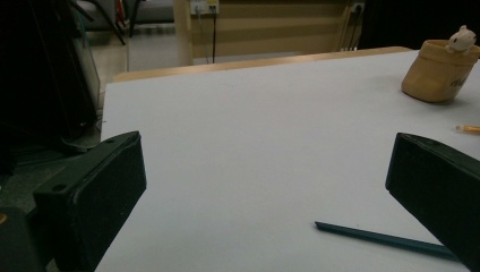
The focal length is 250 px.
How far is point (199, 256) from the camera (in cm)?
16.1
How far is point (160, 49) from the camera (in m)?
2.865
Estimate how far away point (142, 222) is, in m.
0.180
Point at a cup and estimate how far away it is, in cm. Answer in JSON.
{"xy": [436, 70], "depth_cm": 35.0}
